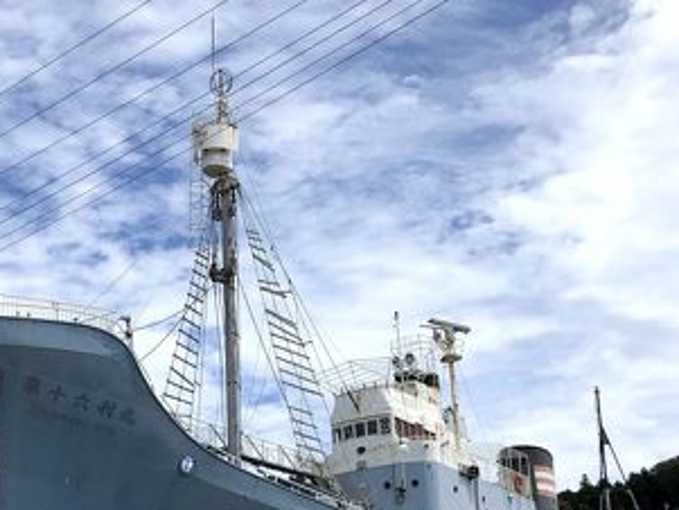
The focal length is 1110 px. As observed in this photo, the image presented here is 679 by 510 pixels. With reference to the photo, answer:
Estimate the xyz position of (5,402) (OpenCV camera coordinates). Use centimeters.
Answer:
(-614, 271, 1997)

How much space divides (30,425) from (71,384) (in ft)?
3.53

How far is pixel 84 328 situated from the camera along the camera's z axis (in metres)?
20.1

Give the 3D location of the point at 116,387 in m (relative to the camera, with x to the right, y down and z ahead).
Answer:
(-4.11, 2.43, 20.07)

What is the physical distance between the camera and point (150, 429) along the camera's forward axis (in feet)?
66.1

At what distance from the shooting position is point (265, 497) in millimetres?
20880

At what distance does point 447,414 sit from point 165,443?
51.4 ft

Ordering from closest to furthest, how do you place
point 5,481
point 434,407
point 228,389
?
point 5,481 < point 228,389 < point 434,407

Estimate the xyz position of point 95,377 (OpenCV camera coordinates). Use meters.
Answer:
(-4.47, 2.26, 20.01)

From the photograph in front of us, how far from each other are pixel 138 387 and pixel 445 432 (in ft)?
42.8

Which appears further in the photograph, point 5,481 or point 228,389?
point 228,389

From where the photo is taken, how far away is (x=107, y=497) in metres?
20.0

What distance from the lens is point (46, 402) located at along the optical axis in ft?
65.4

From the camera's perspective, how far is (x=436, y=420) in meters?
30.7

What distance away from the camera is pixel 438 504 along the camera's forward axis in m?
27.4

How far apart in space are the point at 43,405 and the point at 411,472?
10902 millimetres

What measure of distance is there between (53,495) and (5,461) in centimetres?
108

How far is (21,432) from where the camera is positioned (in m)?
20.0

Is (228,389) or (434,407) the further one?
(434,407)

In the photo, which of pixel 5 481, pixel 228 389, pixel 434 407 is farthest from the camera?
pixel 434 407

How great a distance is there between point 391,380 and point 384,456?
2.94 meters

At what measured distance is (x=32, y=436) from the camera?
1995cm
